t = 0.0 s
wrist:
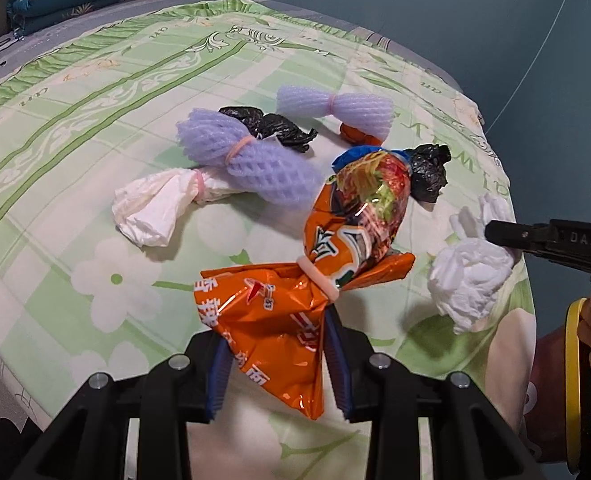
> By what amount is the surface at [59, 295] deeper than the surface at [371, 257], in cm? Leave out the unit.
2.3
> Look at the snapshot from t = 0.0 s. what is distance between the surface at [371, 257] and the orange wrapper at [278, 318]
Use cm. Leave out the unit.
4.6
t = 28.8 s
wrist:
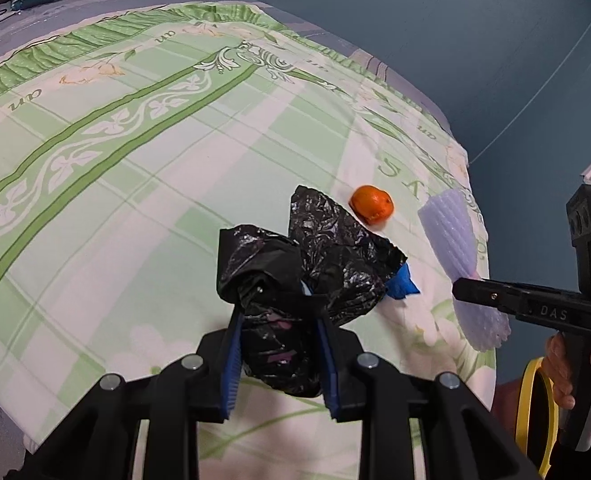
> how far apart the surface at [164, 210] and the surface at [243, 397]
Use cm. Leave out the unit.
18.1
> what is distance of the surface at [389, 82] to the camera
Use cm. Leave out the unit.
102.2
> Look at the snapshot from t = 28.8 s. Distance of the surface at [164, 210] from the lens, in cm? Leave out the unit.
24.1
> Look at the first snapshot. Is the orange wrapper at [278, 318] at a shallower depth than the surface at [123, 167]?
Yep
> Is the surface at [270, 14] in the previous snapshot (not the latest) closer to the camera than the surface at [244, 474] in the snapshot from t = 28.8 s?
Nope
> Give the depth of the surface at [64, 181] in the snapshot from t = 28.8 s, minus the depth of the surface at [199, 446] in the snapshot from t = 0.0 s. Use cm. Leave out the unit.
8.1
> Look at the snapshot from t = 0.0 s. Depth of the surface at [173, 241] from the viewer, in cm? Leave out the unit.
19.4
